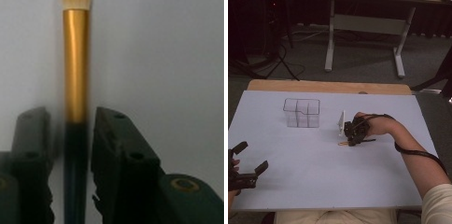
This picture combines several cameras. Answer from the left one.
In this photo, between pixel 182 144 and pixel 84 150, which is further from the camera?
pixel 182 144

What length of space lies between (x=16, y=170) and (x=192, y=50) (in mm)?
75

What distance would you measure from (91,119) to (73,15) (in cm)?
3.3

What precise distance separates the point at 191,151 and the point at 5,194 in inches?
3.10

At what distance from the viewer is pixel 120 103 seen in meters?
0.112

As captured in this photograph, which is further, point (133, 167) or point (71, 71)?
point (71, 71)

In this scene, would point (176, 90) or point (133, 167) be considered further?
point (176, 90)

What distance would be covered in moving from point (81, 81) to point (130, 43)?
2.2cm

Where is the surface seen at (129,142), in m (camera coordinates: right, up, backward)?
(0.004, -0.007, -0.078)

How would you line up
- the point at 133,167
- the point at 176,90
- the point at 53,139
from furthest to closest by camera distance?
1. the point at 176,90
2. the point at 53,139
3. the point at 133,167

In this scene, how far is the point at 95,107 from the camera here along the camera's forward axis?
0.102m

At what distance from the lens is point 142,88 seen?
0.113 meters

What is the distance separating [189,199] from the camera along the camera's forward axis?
67 mm

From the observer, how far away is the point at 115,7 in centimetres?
10.6

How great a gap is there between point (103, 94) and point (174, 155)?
35mm

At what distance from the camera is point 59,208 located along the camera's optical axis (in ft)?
0.322

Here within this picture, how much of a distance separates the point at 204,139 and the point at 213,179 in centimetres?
1.6

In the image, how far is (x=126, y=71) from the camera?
0.362 ft

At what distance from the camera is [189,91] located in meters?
0.117

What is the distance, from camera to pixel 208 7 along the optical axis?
114 millimetres

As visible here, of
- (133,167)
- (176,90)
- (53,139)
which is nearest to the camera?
(133,167)

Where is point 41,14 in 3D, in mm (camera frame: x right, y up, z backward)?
(-22, 31, -100)

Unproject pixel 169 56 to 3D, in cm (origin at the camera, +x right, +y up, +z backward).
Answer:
(1.8, 1.8, -11.3)
